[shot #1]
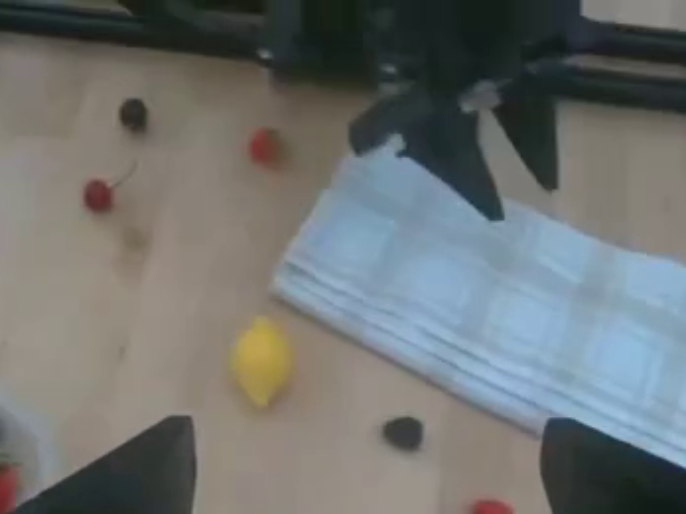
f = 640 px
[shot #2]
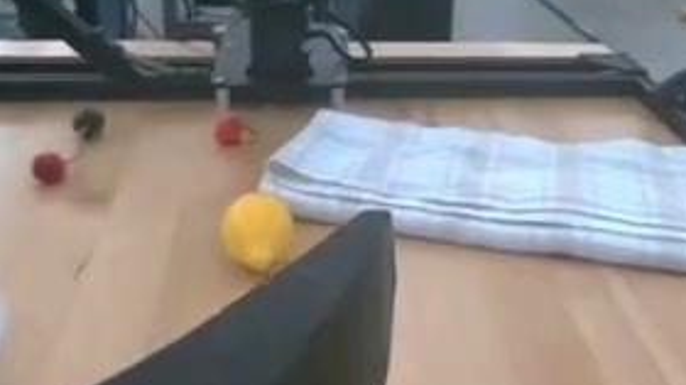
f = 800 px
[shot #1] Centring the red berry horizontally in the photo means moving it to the left.
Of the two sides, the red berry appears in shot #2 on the left.
